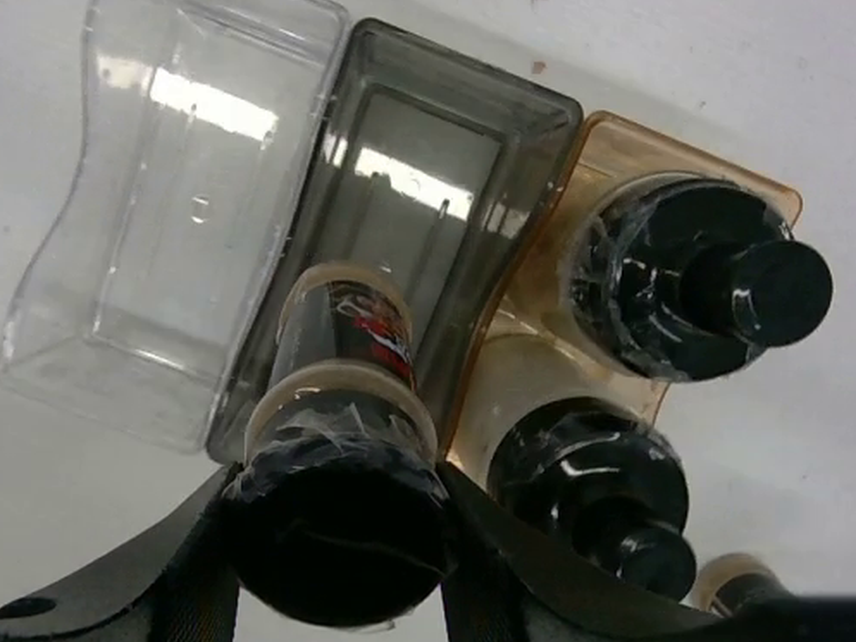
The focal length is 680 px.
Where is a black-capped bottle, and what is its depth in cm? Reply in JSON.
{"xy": [546, 439], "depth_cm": 19.9}
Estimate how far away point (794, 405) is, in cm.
30.9
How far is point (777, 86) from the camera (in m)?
0.275
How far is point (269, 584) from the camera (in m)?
0.119
